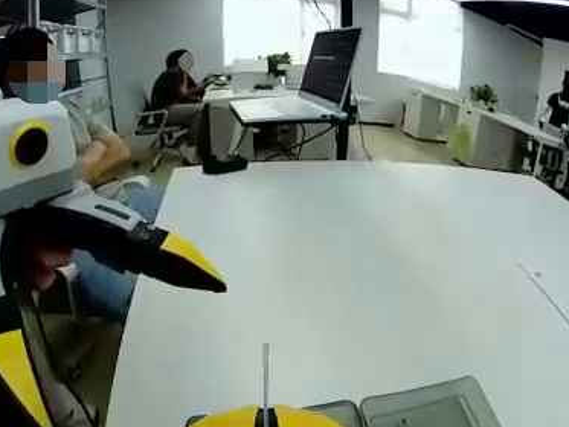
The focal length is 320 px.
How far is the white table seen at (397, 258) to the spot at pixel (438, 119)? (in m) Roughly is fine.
4.8
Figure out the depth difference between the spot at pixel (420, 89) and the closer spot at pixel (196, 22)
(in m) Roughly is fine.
0.6
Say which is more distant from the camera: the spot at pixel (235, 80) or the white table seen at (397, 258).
spot at pixel (235, 80)
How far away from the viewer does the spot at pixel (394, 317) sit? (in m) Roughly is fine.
0.3
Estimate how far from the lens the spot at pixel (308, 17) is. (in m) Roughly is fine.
4.1
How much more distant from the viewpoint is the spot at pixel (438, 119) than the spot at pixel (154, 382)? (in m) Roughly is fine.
4.2
